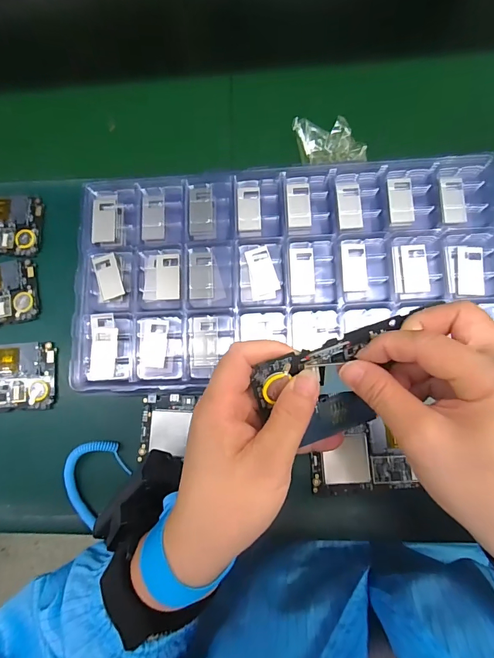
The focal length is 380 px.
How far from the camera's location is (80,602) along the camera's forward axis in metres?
0.231

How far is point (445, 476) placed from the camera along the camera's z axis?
0.565 feet

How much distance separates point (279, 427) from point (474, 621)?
157 millimetres

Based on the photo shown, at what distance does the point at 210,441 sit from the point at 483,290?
279 mm

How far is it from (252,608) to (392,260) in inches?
11.31

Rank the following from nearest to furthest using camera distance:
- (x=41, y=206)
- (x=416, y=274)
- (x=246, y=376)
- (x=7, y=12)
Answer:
(x=246, y=376), (x=416, y=274), (x=41, y=206), (x=7, y=12)

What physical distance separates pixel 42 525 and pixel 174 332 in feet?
0.721

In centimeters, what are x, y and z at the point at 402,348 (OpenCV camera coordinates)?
(7.9, 0.9, 18.9)

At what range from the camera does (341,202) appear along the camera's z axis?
0.345 m

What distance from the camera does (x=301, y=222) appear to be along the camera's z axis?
1.141 ft

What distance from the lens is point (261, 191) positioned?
35.4 cm

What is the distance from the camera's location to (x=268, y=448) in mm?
196

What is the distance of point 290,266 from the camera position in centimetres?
34.1

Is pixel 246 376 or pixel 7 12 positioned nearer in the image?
pixel 246 376

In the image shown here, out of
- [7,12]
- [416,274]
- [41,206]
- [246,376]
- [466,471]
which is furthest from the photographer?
[7,12]

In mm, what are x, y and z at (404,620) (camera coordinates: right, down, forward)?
(87, 160, 210)

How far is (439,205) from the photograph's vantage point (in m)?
0.335

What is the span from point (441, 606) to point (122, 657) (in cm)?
18.5

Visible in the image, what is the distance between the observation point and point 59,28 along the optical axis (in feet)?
2.013

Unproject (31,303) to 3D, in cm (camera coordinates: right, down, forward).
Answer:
(-22.3, -2.7, 39.5)

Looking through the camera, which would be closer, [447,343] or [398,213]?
[447,343]

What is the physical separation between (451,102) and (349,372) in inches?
19.86

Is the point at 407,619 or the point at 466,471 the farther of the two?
the point at 407,619
